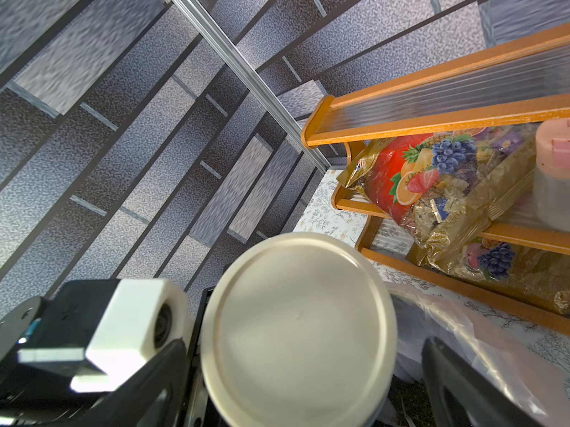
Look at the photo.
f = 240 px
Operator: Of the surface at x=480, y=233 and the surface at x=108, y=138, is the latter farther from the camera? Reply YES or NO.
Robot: YES
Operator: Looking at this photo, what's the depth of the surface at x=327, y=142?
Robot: Close to 39.3cm.
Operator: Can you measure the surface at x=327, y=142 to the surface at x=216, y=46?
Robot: Straight line: 48.7cm.
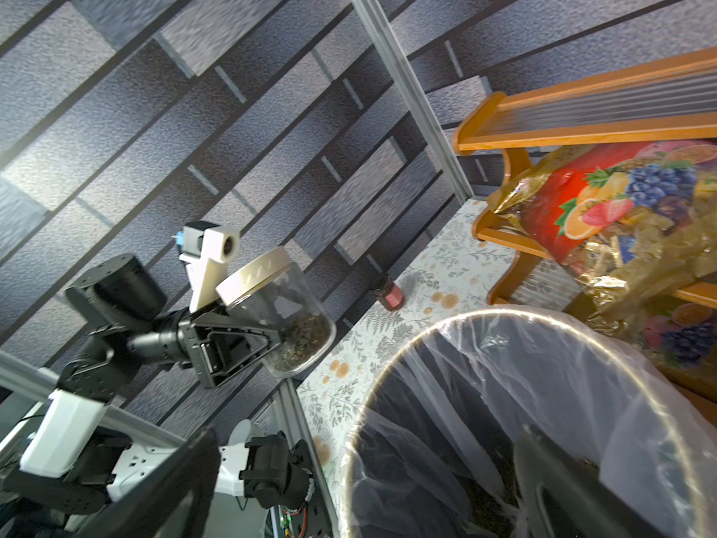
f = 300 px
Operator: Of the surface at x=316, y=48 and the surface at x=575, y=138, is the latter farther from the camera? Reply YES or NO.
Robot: NO
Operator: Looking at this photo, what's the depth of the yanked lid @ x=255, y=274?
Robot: Close to 30.1cm.
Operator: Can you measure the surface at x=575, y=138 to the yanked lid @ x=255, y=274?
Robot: Straight line: 34.0cm.
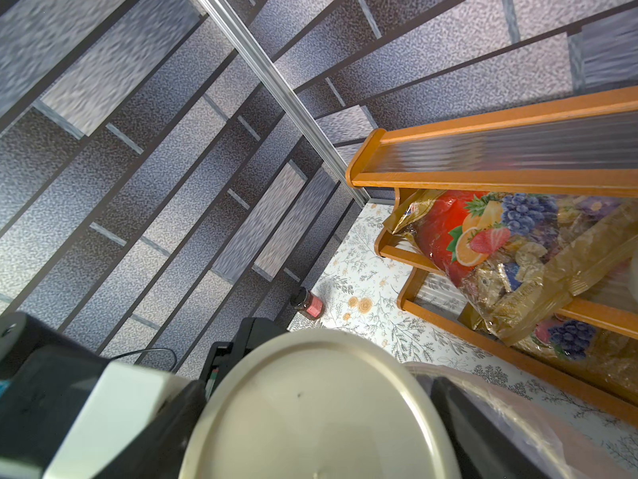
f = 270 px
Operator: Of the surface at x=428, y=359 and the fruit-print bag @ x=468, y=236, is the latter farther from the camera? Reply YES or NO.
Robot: NO
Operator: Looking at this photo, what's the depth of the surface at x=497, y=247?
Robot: Close to 31.8cm.
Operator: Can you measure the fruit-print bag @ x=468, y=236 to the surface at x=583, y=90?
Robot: Straight line: 23.6cm.
